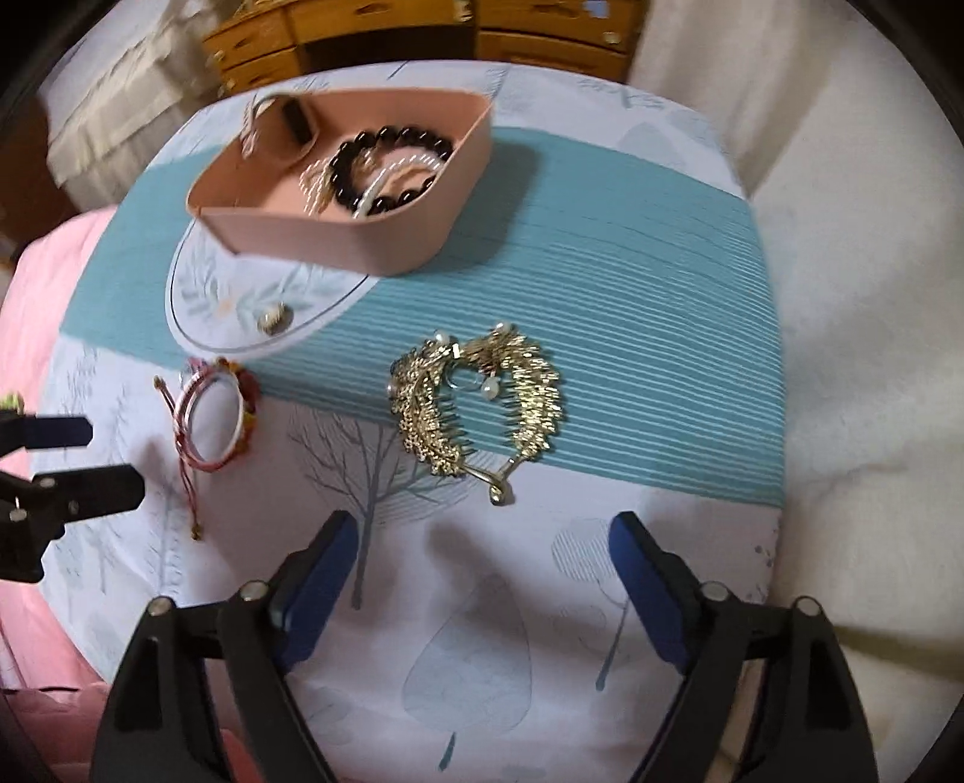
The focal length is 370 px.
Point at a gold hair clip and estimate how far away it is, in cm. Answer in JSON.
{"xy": [423, 406], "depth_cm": 15.9}
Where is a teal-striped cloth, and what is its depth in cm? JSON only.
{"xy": [620, 262], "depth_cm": 18.0}
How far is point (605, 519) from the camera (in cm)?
15.1
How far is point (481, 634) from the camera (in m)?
0.140
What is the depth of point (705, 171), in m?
0.204
